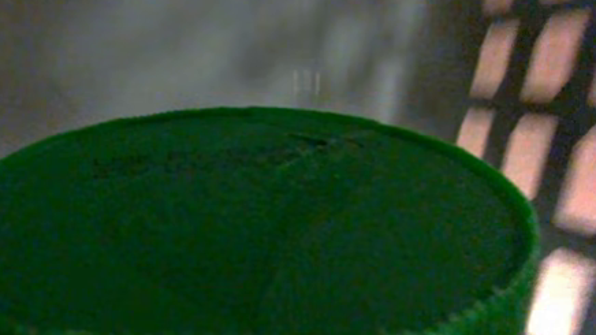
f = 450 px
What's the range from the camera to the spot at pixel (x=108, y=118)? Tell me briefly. Depth: 14.6 cm.
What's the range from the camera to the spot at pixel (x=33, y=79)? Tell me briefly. Depth: 13.6 cm.
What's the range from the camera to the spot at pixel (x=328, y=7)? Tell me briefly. Depth: 16.2 cm.
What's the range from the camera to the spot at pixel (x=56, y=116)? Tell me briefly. Depth: 14.0 cm.
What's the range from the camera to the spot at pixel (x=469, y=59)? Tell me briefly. Depth: 16.9 cm.
